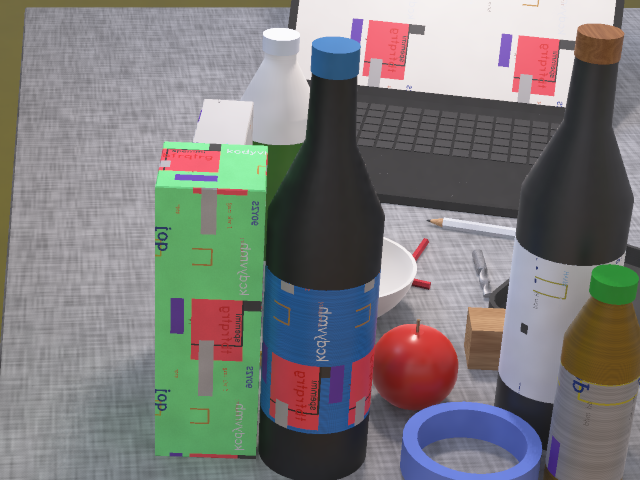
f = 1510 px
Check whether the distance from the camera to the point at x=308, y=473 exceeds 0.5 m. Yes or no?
Yes.

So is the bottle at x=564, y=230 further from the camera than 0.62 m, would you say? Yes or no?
Yes.

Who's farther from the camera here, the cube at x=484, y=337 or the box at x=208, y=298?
The cube.

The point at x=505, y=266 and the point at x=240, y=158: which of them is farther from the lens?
The point at x=505, y=266.

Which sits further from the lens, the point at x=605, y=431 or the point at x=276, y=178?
The point at x=276, y=178.

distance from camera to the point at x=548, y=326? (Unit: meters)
About 1.027 m.

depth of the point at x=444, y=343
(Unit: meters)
About 1.089 m.

